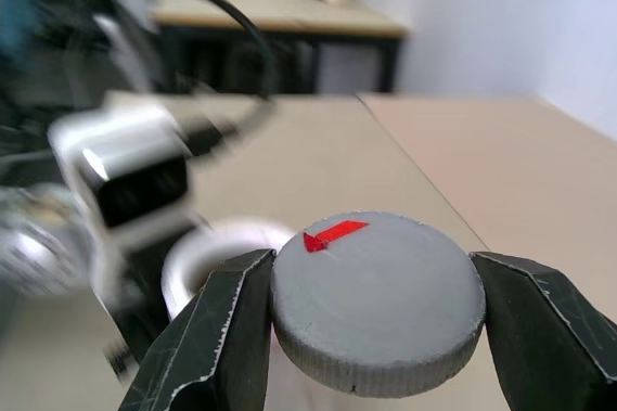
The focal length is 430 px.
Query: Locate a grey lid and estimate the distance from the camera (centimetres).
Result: column 374, row 292, 9cm
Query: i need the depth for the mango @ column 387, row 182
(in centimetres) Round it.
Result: not in this picture
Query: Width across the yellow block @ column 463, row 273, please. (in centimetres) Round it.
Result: not found
